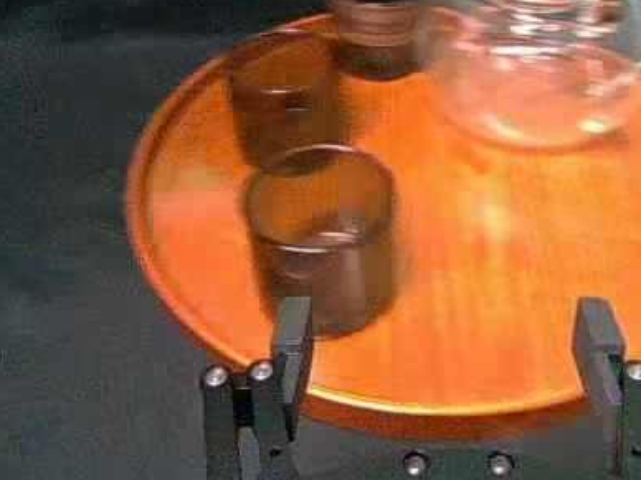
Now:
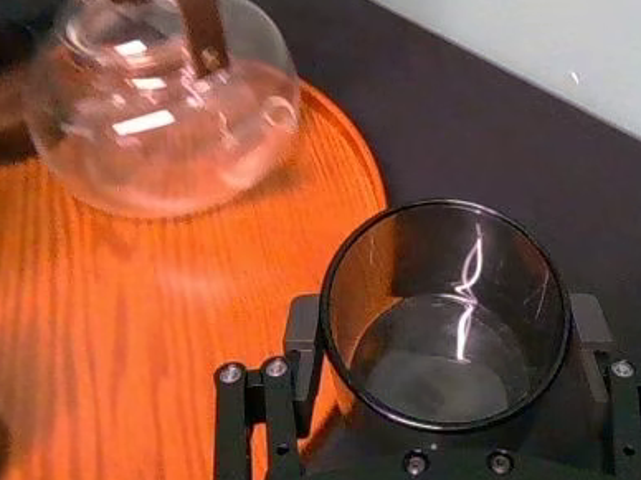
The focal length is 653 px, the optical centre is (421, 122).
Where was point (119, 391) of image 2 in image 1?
[481, 270]
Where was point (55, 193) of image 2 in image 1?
[416, 110]
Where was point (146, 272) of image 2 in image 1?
[497, 186]
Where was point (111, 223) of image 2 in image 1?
[468, 141]
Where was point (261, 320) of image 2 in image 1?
[603, 247]
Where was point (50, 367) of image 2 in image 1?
[422, 237]
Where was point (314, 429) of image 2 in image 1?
out of view
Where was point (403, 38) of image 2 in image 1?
out of view
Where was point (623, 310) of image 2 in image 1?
out of view
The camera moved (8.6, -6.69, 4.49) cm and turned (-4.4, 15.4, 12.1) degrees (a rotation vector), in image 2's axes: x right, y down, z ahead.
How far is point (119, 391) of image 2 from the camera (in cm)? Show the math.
Same point in image 1: (481, 270)
Lens distortion: small
With the camera's turn undone = (481, 270) rotated by (4.4, -15.4, -12.1) degrees = (330, 222)
Disparity in x = 330 - 119 = 211 px
Pixels from centre = 330 - 421 = -91 px
Depth = (focal length * move right - pixels from centre * move ahead) / disparity = (653 * 8.6 - (-91) * 4.49) / 211 = (5615.8 - (-408.59)) / 211 = 6024.39 / 211 = 28.6 cm
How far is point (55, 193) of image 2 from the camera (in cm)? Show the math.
Same point in image 1: (416, 110)
Lens distortion: small
With the camera's turn undone = (416, 110) rotated by (4.4, -15.4, -12.1) degrees = (229, 79)
Disparity in x = 229 - 55 = 174 px
Pixels from centre = 229 - 421 = -192 px
Depth = (focal length * move right - pixels from centre * move ahead) / disparity = (653 * 8.6 - (-192) * 4.49) / 174 = (5615.8 - (-862.08)) / 174 = 6477.88 / 174 = 37.2 cm
